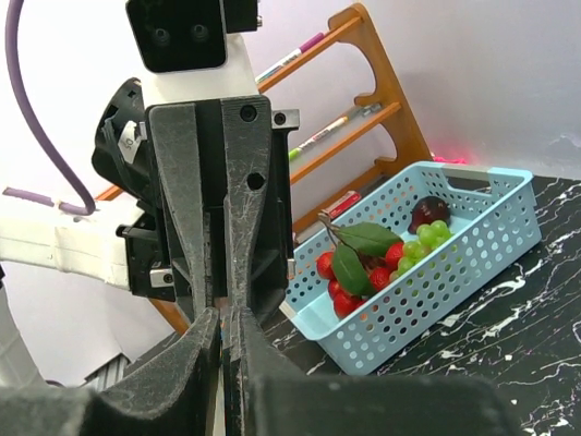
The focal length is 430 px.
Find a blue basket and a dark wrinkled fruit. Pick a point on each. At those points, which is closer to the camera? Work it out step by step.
Blue basket: at (494, 228), depth ≈ 44.6 cm
Dark wrinkled fruit: at (432, 207), depth ≈ 58.8 cm
Depths: 44.6 < 58.8
Closer: blue basket
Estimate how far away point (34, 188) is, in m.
0.746
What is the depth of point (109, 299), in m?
0.841
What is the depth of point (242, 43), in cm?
21.5
